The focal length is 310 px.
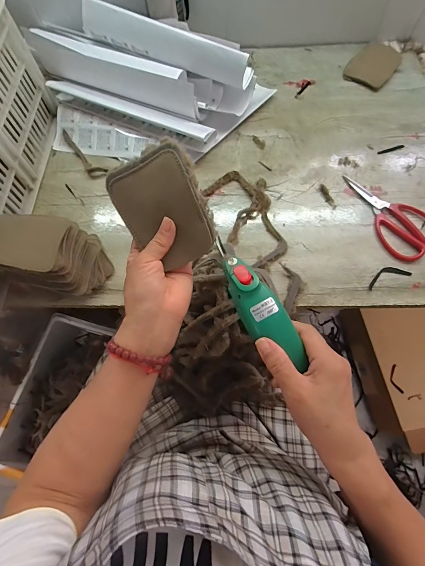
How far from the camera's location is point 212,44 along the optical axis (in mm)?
534

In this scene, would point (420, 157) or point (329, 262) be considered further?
point (420, 157)

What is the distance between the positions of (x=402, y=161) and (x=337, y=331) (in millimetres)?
590

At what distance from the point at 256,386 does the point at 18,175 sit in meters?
0.530

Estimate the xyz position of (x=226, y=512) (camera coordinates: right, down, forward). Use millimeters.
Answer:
(10, 167, 222)

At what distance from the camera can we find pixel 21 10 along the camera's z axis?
2.205 ft

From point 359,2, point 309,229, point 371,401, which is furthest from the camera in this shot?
point 371,401

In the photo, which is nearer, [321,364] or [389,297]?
[321,364]

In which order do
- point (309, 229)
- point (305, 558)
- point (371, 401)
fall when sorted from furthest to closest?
point (371, 401)
point (309, 229)
point (305, 558)

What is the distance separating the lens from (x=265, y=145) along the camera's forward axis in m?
0.606

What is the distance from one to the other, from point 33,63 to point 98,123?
140 millimetres

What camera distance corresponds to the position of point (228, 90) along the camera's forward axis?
628 mm

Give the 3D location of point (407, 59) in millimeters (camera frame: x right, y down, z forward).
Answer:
(431, -494, 675)

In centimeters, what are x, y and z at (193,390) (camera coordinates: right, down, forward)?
(-2.8, 15.6, 44.5)

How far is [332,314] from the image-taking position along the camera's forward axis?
102.7 cm

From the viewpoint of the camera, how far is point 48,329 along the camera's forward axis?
0.874 meters

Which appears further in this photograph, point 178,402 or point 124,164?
point 178,402

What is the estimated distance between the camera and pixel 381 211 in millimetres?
541

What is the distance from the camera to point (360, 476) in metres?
0.264

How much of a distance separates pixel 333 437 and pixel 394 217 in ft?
1.400

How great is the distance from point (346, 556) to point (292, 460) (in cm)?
13.7

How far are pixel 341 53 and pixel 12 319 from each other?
104.3 cm

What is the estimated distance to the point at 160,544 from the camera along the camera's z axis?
0.696ft
